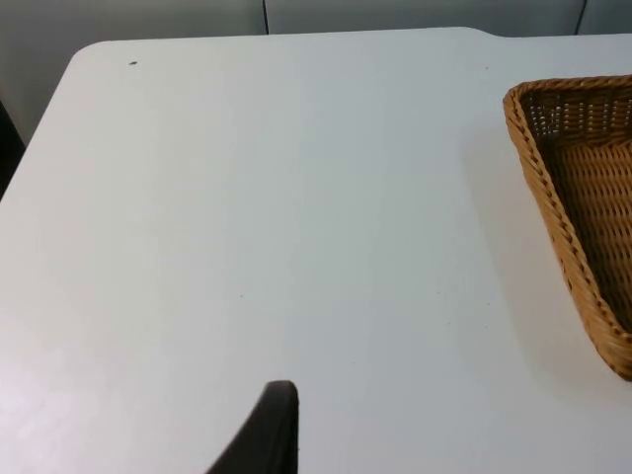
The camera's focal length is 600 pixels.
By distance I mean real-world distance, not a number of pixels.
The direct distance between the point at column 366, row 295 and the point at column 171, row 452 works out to 18.9 cm.
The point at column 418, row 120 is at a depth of 64.7 cm.
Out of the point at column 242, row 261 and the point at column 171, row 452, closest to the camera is the point at column 171, row 452.
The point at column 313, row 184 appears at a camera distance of 58.9 cm.
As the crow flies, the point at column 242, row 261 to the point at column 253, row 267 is 1.3 cm.
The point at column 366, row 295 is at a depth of 49.4 cm.
